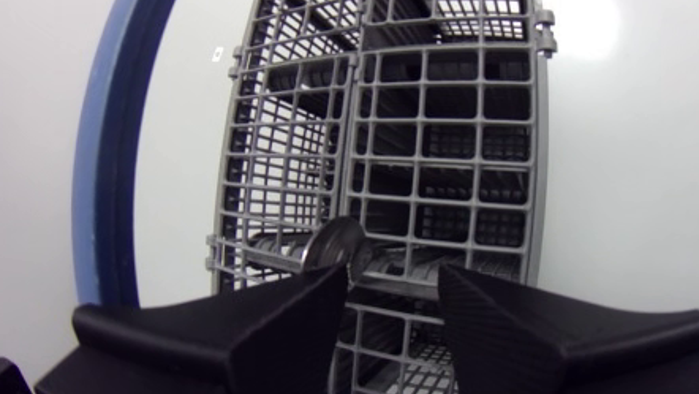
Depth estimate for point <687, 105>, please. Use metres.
0.16
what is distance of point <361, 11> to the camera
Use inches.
6
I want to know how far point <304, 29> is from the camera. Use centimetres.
16
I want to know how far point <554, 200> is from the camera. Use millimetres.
204
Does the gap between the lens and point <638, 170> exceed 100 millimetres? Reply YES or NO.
YES
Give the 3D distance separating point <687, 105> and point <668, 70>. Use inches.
1
